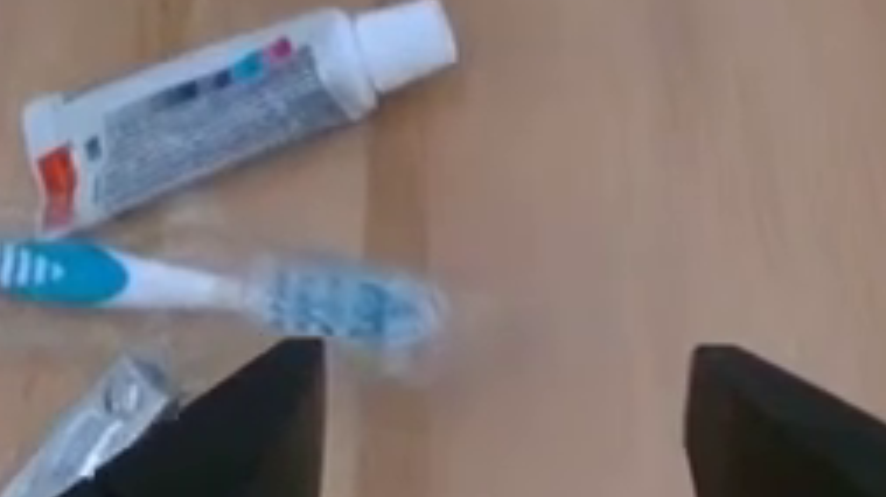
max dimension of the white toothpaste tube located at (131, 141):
0.099 m
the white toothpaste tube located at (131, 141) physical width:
0.026 m
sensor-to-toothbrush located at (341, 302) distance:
0.215 m
